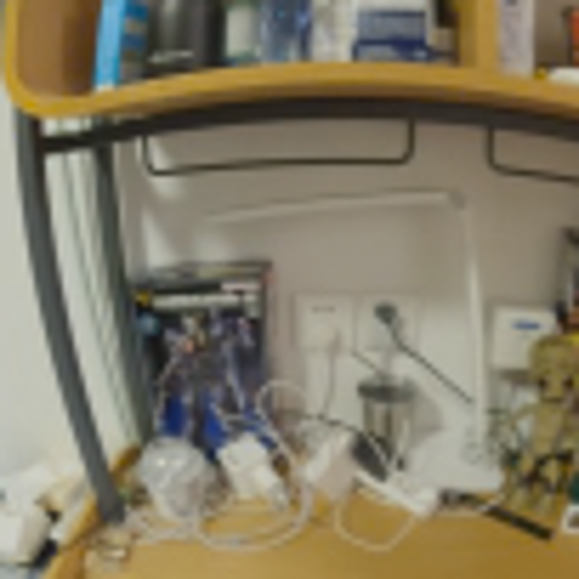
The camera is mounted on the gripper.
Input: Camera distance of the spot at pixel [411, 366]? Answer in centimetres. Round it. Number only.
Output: 74
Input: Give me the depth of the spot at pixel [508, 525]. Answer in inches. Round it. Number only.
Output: 22
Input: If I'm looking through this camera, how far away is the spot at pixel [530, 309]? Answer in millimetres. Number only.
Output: 648
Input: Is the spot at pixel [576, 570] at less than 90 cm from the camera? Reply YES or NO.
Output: YES.
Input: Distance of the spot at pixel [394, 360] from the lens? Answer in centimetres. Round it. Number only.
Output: 74
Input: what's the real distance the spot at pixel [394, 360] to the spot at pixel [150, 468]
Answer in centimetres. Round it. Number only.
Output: 39
